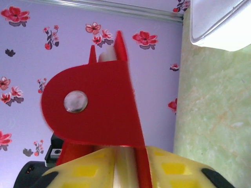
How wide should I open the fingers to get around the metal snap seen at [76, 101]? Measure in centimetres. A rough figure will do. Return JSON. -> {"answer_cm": 1}
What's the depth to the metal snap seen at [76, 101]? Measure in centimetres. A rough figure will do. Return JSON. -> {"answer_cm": 7}
